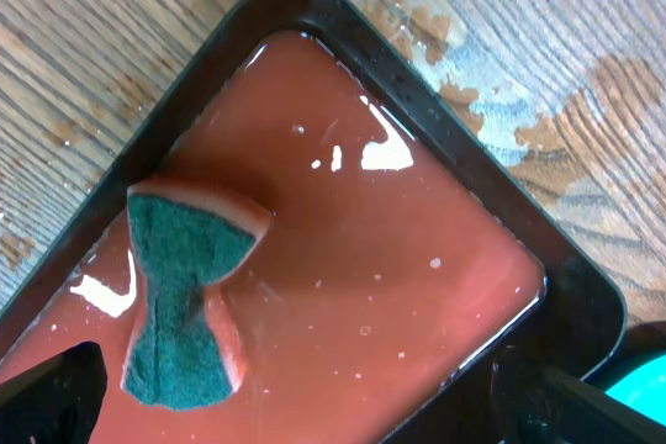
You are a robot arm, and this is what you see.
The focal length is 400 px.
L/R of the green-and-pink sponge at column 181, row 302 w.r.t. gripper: left
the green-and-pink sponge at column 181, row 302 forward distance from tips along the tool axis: 2.1 inches
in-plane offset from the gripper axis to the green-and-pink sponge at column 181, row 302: left 1.7 inches, down 0.9 inches
